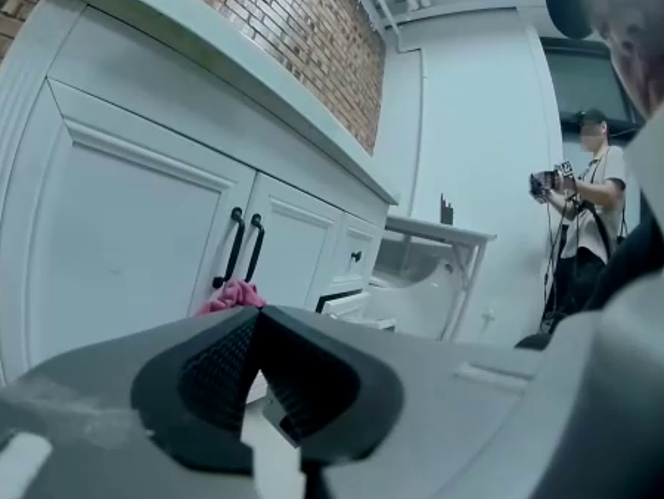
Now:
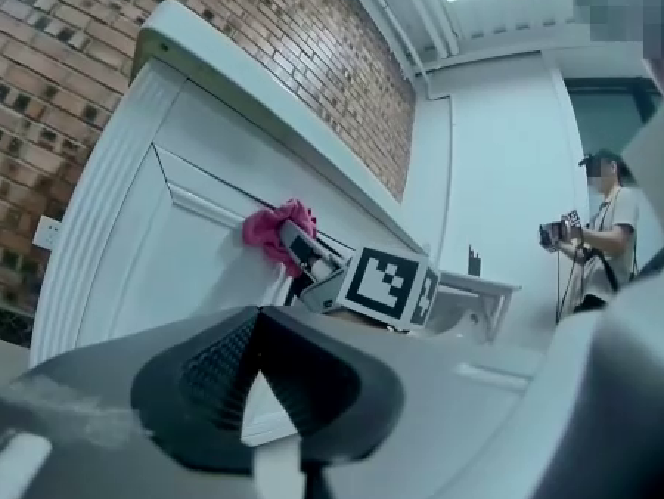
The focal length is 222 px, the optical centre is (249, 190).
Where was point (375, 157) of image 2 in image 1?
[343, 108]
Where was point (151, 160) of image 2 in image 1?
[45, 96]
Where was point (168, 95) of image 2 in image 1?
[65, 24]
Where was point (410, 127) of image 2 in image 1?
[380, 80]
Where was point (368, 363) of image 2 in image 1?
on the gripper
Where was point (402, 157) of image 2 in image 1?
[371, 110]
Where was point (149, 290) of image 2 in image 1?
[62, 246]
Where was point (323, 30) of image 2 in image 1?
out of view
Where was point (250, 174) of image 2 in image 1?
[169, 106]
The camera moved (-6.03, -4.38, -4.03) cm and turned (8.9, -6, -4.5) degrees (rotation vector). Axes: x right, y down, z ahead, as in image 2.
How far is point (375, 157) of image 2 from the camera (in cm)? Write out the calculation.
Same point in image 1: (343, 108)
Lens distortion: too large to triangulate
Depth ≈ 136.2 cm
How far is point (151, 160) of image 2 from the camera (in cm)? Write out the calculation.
Same point in image 1: (45, 96)
Lens distortion: too large to triangulate
Depth ≈ 23.1 cm
